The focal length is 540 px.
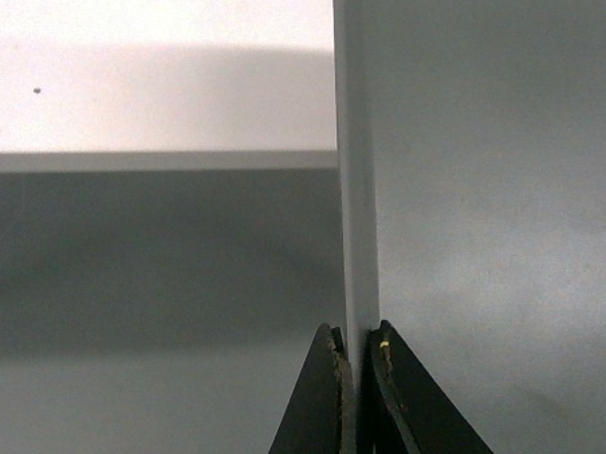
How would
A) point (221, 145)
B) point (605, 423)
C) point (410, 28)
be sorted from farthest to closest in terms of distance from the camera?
1. point (221, 145)
2. point (410, 28)
3. point (605, 423)

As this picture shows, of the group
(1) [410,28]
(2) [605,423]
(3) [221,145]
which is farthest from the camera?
(3) [221,145]

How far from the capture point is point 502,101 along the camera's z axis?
12.3cm

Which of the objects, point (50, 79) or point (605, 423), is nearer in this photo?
point (605, 423)

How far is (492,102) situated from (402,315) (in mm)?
54

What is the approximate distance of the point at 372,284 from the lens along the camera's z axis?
99 mm

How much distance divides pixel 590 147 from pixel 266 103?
186 millimetres

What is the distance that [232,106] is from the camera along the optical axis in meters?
0.279

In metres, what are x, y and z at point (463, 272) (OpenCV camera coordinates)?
(0.033, 0.009, 0.110)

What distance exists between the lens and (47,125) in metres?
0.262

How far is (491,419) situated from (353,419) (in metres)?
0.040

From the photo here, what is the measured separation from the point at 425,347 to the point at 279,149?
18.1 centimetres

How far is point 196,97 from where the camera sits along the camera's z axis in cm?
27.8

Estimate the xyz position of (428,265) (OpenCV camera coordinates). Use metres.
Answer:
(0.026, 0.008, 0.111)

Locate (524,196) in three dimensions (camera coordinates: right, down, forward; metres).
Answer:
(0.048, -0.007, 0.117)

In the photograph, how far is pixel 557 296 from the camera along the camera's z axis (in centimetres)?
11.2

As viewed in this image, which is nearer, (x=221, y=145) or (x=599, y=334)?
(x=599, y=334)

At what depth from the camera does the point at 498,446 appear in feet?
0.324

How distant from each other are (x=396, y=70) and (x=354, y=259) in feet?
0.180

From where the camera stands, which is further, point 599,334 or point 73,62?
point 73,62

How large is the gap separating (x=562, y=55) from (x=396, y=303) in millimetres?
72

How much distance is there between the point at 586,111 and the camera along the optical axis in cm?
12.6

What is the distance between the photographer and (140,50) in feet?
0.942
